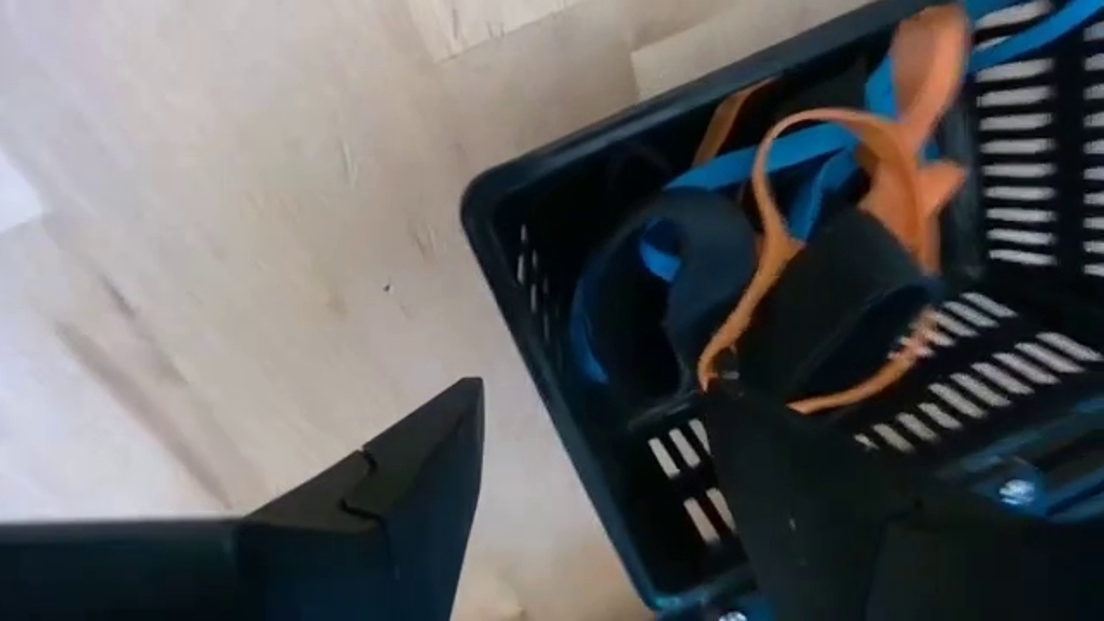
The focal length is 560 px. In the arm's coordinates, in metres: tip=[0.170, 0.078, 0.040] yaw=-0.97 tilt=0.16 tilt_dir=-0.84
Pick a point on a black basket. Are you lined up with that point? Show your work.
Black basket: pixel (987, 413)
Where the gripper would land: (556, 310)
Error right in the image ≈ 0.103 m
Error up in the image ≈ -0.017 m
Image right, in the arm's axes = (cos(yaw), sin(yaw)) = (cos(-0.97), sin(-0.97)) = (0.565, -0.825)
Image up, in the arm's axes = (-sin(yaw), cos(yaw)) = (0.825, 0.565)
Move = error right · image right + error up · image up = 0.103 · (0.565, -0.825) + (-0.017) · (0.825, 0.565) = (0.044, -0.095) m
Target = tip + move = (0.170, 0.078) + (0.044, -0.095) = (0.214, -0.017) m
Distance to move = √(0.044² + (-0.095)²) = 0.105 m
Lined up (within 0.02 m)? 0.105 ≥ 0.02, so no
